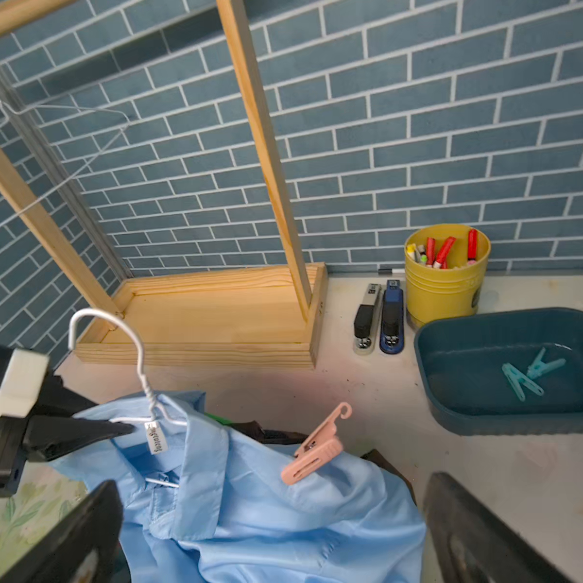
**Please estimate the fingertips' distance from the salmon pink clothespin. I need it in cm.**
17.8cm

**Please estimate the fingertips' distance from the pale blue shirt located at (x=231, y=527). I need it in cm.**
23.6cm

